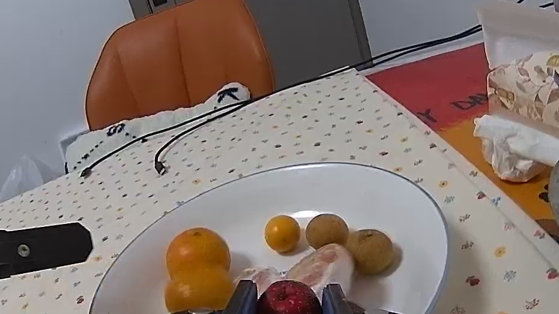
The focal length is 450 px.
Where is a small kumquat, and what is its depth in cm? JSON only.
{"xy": [281, 233], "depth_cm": 28.8}
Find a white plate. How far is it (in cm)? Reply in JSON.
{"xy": [406, 203], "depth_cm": 25.8}
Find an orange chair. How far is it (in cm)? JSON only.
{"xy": [179, 59], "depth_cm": 99.3}
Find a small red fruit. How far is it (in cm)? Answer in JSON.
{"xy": [289, 312], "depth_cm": 12.1}
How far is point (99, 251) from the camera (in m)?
0.377
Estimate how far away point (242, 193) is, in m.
0.326
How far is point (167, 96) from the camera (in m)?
1.011
